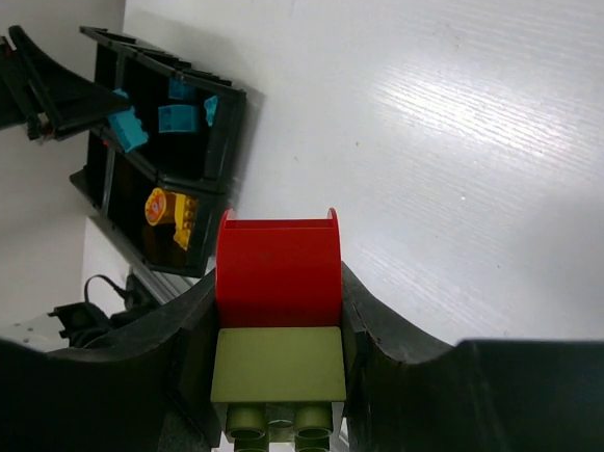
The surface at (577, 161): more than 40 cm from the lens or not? no
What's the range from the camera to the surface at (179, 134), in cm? 55.3 cm
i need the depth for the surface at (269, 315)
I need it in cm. 10.5 cm
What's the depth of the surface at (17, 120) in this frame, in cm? 37.6 cm
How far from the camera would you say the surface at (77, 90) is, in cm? 40.3 cm
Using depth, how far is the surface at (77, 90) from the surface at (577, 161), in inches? 17.3 in
